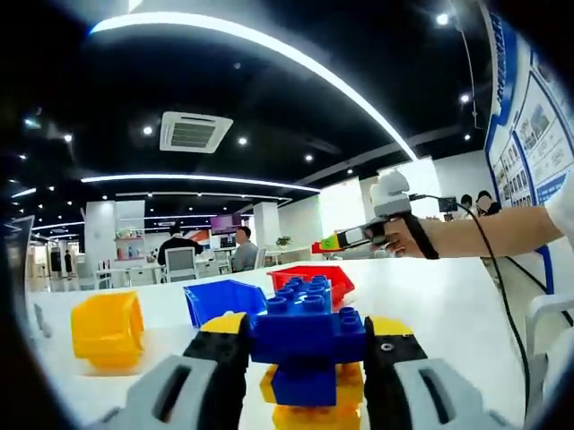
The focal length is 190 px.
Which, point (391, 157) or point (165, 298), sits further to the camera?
point (391, 157)

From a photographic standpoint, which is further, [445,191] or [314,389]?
[445,191]

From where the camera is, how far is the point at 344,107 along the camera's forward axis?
8.171 ft

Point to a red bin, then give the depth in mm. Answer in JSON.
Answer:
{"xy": [337, 279], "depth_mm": 422}

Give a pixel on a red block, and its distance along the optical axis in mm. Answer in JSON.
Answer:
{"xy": [315, 247], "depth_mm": 361}

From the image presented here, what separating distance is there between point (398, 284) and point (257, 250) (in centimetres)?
235.3

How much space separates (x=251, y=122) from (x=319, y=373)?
3153 millimetres

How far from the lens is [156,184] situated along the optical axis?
3.544 m

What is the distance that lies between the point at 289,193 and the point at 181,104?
14.801 ft

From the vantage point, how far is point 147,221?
4.638 metres

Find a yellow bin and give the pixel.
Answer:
(108, 327)

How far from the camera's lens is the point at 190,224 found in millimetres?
5478

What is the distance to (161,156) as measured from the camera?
2563 millimetres

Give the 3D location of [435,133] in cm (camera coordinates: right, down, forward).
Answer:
(285.7, -209.1, 284.5)

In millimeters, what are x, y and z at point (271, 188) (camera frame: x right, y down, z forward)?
(-879, -1295, 5562)

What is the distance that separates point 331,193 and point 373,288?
5418 millimetres

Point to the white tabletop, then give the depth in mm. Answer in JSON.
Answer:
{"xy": [448, 305], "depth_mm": 235}

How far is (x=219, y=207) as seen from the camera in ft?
19.499

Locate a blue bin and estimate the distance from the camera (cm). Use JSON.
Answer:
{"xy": [225, 297], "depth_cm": 36.1}

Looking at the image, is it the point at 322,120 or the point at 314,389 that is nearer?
the point at 314,389

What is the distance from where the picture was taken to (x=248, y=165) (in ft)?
13.053

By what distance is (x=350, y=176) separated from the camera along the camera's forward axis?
5200 millimetres
